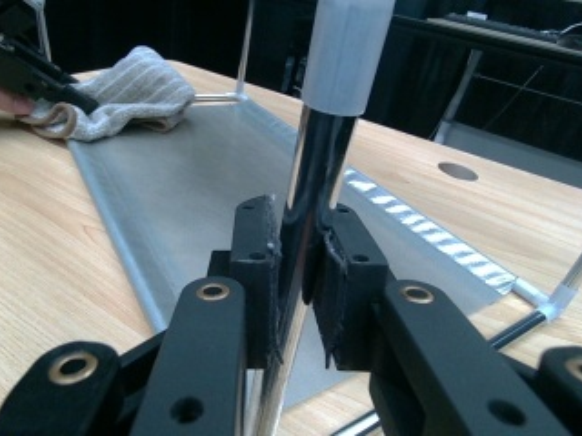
Camera-wise, pixel (271, 251) or the towel at (133, 89), which is closer?
a. pixel (271, 251)
b. the towel at (133, 89)
a
Give me the direct distance from pixel (579, 124) to the towel at (133, 89).
a. 94.2 centimetres
b. 181.5 centimetres
b
Could you estimate how far pixel (568, 91) is from the camera?
a. 47.8 centimetres
b. 26.0 centimetres
c. 87.8 centimetres
d. 161.3 centimetres
d
Depth estimate for pixel (579, 124), please.
a. 256.4 centimetres
b. 107.2 centimetres
c. 165.8 centimetres
c
Measure how far pixel (531, 48) and pixel (341, 277) are from each other.
a. 132.7 centimetres
b. 77.3 centimetres
c. 227.7 centimetres
a
